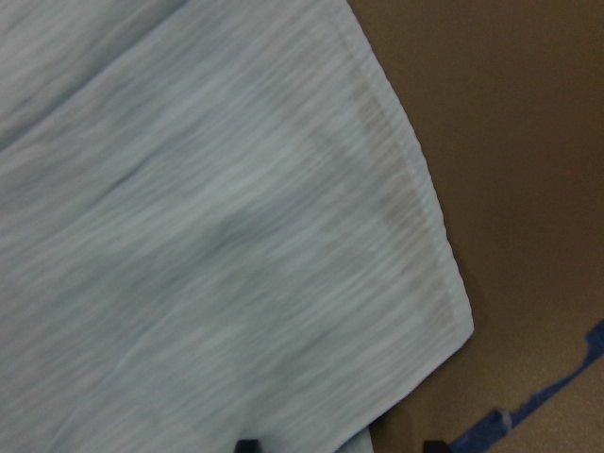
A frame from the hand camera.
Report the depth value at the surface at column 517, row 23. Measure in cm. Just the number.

16.1

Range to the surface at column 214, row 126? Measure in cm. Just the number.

15.0

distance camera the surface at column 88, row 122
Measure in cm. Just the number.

14.7

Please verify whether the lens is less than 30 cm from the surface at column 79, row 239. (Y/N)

Y

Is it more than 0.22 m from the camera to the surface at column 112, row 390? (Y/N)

N

